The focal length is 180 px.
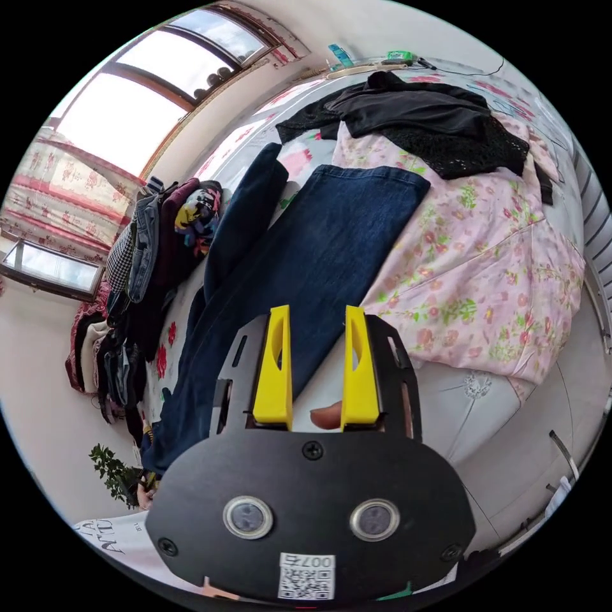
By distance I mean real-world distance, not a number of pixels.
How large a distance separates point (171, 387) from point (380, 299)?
652 millimetres

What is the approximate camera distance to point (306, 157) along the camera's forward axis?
33.5 cm

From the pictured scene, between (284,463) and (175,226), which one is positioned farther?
(175,226)

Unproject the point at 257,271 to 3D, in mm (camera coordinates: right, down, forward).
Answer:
(-80, -66, 289)

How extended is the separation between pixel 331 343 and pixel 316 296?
64 millimetres

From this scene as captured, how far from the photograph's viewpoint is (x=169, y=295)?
52.3cm

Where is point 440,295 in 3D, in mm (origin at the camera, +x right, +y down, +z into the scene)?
(129, -14, 140)

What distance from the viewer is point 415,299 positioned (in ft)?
0.51

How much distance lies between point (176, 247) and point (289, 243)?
0.37m

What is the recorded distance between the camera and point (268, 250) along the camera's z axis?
28.8cm

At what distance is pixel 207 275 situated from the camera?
1.002 feet

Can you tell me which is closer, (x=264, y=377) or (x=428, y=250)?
(x=264, y=377)

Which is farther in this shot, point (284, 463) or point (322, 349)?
point (322, 349)

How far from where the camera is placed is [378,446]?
1.69 inches

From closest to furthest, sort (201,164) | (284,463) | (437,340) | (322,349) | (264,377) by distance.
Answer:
(284,463) → (264,377) → (437,340) → (322,349) → (201,164)

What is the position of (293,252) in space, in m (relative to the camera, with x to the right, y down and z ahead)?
(-0.018, -0.087, 0.261)

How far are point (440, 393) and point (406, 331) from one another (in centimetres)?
7.3

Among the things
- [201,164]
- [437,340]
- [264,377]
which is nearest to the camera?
[264,377]

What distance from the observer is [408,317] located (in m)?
0.15

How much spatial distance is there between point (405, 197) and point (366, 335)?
20.8 centimetres

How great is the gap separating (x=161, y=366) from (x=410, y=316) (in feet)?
2.58

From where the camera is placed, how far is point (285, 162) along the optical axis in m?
0.37

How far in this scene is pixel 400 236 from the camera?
0.588 feet
